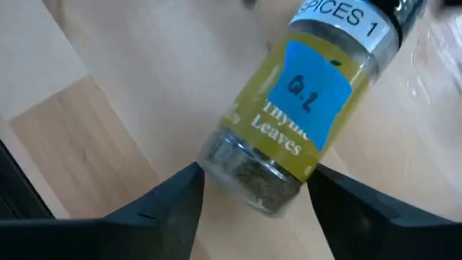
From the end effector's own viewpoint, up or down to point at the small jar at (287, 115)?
Up.
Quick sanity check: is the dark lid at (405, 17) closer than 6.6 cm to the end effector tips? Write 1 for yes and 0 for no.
0
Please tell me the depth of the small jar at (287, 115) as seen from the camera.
8.1 cm.
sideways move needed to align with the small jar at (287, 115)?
0.8 cm right.
